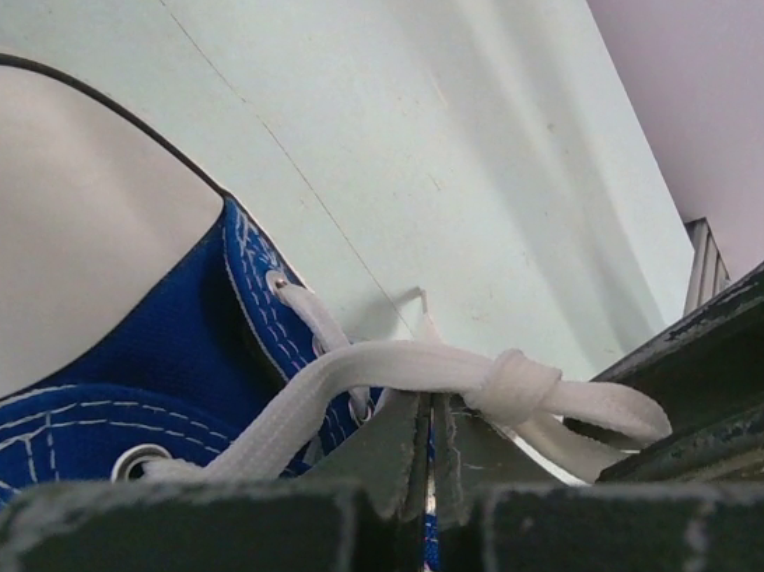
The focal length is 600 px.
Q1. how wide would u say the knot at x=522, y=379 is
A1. 1.3 centimetres.

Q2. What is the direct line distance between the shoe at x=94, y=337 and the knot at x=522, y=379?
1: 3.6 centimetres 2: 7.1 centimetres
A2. 2

